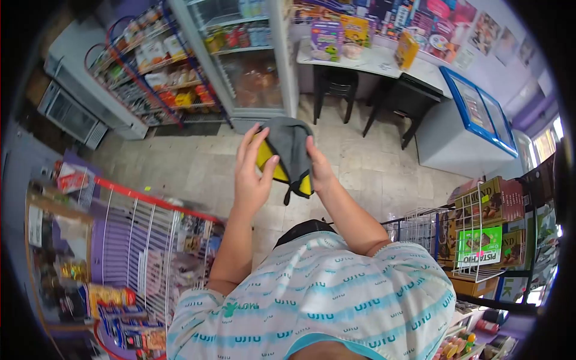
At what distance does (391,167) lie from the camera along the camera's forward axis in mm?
1527

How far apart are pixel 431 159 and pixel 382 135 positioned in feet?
1.971

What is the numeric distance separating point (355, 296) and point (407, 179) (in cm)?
165.7

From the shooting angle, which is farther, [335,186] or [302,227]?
[302,227]

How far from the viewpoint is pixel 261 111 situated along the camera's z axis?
1334 millimetres

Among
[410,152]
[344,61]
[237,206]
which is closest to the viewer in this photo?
[237,206]

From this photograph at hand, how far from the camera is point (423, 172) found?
4.733ft

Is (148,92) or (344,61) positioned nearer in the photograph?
(344,61)

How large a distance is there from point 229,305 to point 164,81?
1653 mm

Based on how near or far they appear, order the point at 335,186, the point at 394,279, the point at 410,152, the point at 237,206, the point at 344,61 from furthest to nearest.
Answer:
the point at 410,152, the point at 344,61, the point at 335,186, the point at 237,206, the point at 394,279

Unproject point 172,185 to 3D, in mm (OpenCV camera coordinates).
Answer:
(-1175, 18, 1644)

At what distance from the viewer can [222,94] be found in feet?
4.127

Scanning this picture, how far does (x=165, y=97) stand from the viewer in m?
1.284

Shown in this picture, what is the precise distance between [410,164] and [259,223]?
151.8 centimetres

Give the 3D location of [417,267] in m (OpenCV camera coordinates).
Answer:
(0.178, 0.113, 0.184)

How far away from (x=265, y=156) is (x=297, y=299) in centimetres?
25.2

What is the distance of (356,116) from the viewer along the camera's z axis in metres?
1.715

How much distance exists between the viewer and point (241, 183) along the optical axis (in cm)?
30.2

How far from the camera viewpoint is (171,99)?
52.70 inches

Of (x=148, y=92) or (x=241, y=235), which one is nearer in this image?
(x=241, y=235)

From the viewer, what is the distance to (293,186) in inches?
13.97

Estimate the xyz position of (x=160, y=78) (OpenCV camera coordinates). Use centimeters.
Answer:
(-104.3, -87.4, 107.3)

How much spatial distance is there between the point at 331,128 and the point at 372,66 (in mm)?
802
